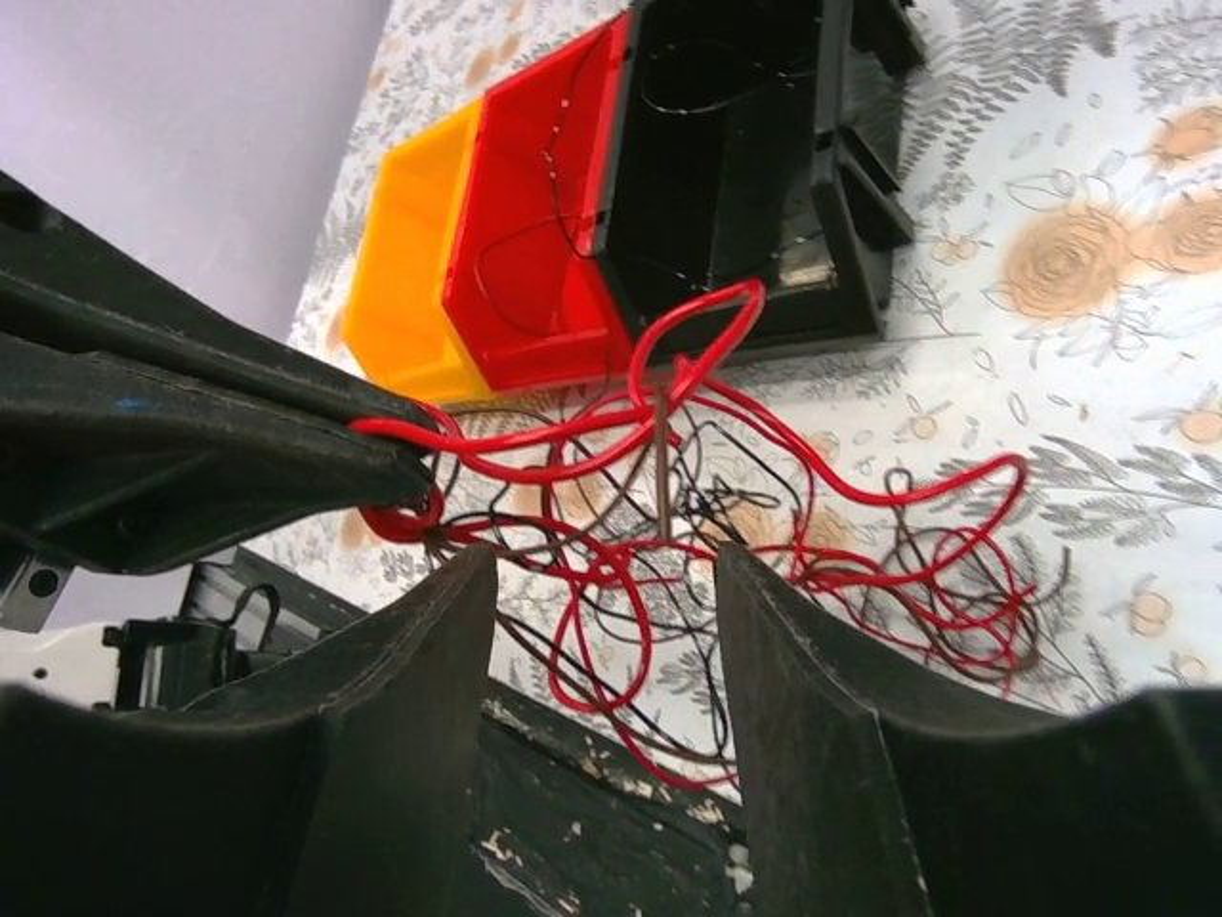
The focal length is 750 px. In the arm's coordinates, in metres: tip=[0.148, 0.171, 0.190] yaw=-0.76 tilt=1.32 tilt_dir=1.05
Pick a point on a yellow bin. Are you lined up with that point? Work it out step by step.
Yellow bin: pixel (401, 335)
Where the gripper would land if lowered vertically: (945, 644)
Gap right in the picture ≈ -0.328 m
Gap up in the picture ≈ 0.239 m
Picture right, in the arm's axes = (cos(yaw), sin(yaw)) = (cos(-0.76), sin(-0.76)) = (0.725, -0.689)
Picture up, in the arm's axes = (-sin(yaw), cos(yaw)) = (0.689, 0.725)
Move = gap right × picture right + gap up × picture up = -0.328 × (0.725, -0.689) + 0.239 × (0.689, 0.725) = (-0.073, 0.399) m
New position = tip + move = (0.148, 0.171) + (-0.073, 0.399) = (0.075, 0.570) m
Distance to move = √((-0.073)² + 0.399²) = 0.406 m
Lined up (within 0.02 m)? 0.406 ≥ 0.02, so no
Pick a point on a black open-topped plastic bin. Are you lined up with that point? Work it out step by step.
Black open-topped plastic bin: pixel (753, 157)
Where the gripper would land if lowered vertically: (945, 644)
Gap right in the picture ≈ -0.057 m
Gap up in the picture ≈ 0.255 m
Picture right, in the arm's axes = (cos(yaw), sin(yaw)) = (cos(-0.76), sin(-0.76)) = (0.725, -0.689)
Picture up, in the arm's axes = (-sin(yaw), cos(yaw)) = (0.689, 0.725)
Move = gap right × picture right + gap up × picture up = -0.057 × (0.725, -0.689) + 0.255 × (0.689, 0.725) = (0.134, 0.224) m
New position = tip + move = (0.148, 0.171) + (0.134, 0.224) = (0.282, 0.395) m
Distance to move = √(0.134² + 0.224²) = 0.261 m
Lined up (within 0.02 m)? 0.261 ≥ 0.02, so no
